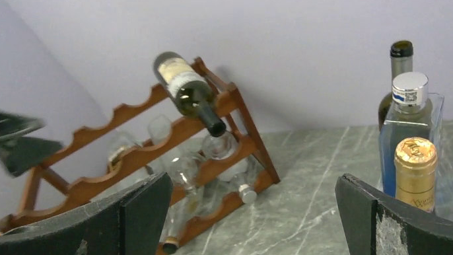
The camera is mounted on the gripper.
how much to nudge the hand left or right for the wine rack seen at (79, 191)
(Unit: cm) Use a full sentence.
Laterally, the wine rack seen at (79, 191) lies away from the gripper tips by 29.6 cm left.
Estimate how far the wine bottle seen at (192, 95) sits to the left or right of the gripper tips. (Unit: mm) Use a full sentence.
I need to move sideways to line up with the wine bottle seen at (192, 95), and the move is 125 mm left.
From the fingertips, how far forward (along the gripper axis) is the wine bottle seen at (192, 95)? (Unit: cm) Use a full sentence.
The fingertips would come level with the wine bottle seen at (192, 95) after a forward move of 31.4 cm.
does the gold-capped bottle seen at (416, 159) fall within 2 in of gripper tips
nope
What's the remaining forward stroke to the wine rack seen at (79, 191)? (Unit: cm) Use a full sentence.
Only counting the approach direction, the wine rack seen at (79, 191) is forward of the fingertip plane by 15.5 cm.
